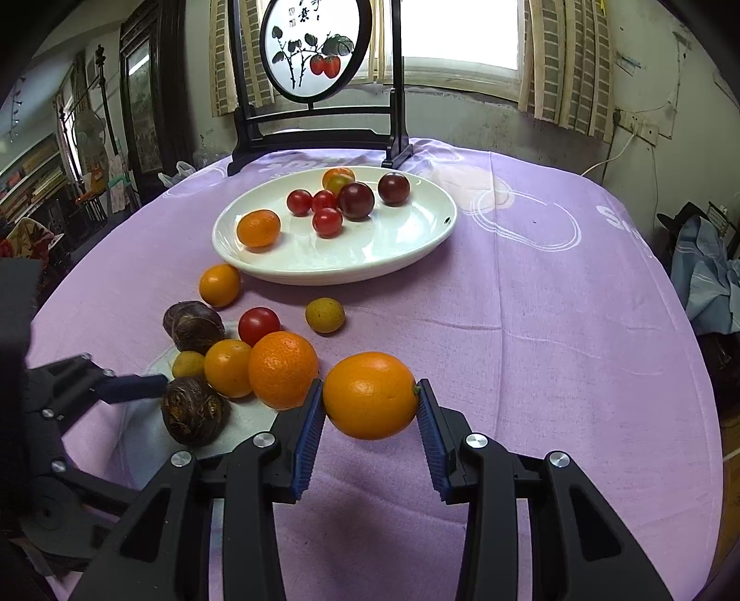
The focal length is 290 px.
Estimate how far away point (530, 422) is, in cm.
14.6
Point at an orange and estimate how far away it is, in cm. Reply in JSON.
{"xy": [371, 401], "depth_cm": 9.9}
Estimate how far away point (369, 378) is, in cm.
10.3
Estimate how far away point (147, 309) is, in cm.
22.7
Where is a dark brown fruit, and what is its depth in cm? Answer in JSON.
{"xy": [194, 412], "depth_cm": 13.4}
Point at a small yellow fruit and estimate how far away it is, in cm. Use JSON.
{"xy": [324, 314], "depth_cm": 19.2}
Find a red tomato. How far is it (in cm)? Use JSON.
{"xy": [258, 322], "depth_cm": 18.1}
